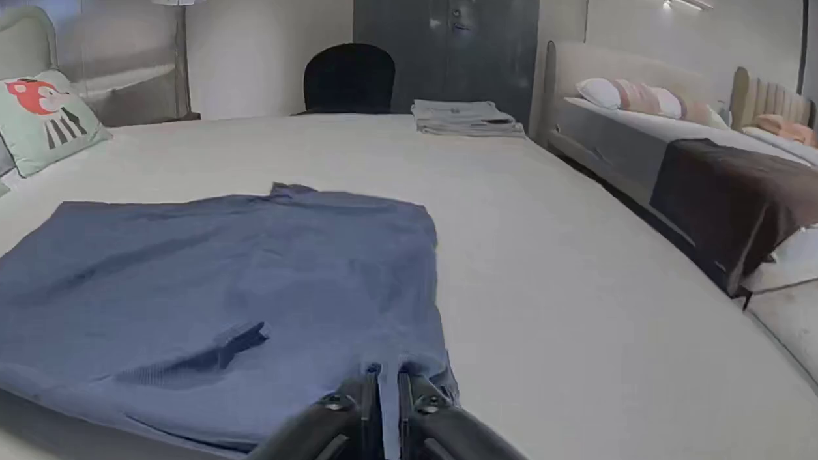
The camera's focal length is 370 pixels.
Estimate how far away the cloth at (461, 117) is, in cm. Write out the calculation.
Physical size ≈ 29.0 cm
Edge pixels: (414, 116), (514, 119)
Apparent size = sqrt((514 - 414)^2 + (119 - 116)^2) = 100 px
Distance from the camera = focal length * physical size / apparent size = 370 * 29.0 / 100 = 107.3 cm
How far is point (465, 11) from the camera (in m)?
2.484
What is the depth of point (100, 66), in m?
1.520
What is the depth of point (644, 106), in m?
2.187
